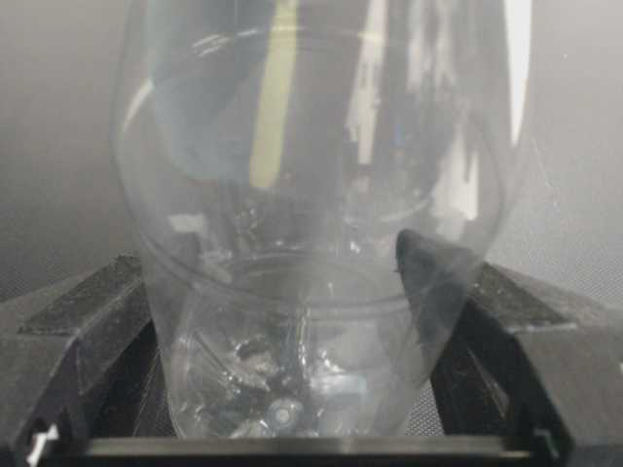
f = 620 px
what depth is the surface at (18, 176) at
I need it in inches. 7.4
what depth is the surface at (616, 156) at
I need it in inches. 8.2
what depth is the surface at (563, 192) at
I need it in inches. 7.9
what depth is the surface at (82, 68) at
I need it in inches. 8.2
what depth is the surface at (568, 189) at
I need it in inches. 7.9
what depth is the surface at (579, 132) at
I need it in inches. 8.3
